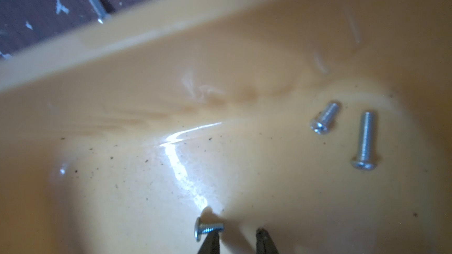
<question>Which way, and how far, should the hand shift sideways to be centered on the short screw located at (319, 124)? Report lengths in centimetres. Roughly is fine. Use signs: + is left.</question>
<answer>-4</answer>
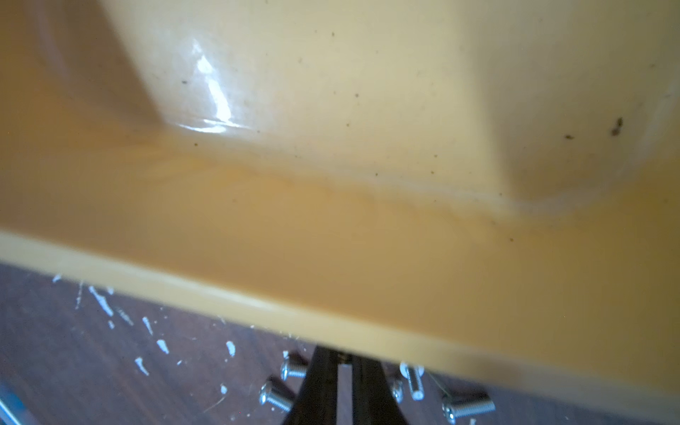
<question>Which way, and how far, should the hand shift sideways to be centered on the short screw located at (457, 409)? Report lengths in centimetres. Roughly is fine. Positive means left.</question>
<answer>-6</answer>
